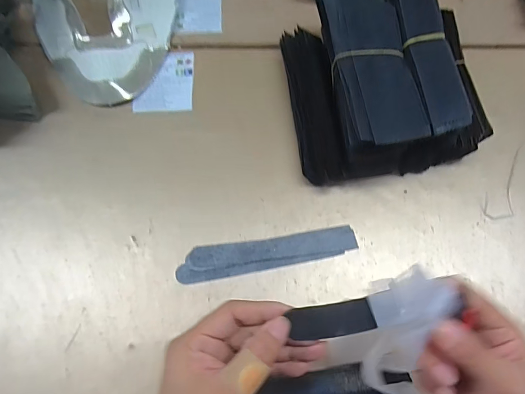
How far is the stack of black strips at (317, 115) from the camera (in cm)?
42.5
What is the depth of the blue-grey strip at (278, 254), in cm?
39.3
